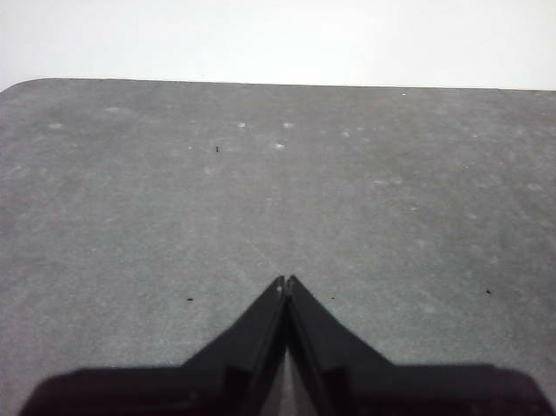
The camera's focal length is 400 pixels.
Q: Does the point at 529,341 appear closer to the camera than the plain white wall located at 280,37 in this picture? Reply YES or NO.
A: YES
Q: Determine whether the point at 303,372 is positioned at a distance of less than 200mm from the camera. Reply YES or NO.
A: YES
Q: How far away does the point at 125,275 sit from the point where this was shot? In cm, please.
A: 29.9cm
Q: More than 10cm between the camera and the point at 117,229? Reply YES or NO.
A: YES
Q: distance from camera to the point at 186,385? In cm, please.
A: 5.4cm
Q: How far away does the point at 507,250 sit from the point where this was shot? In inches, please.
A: 13.4in
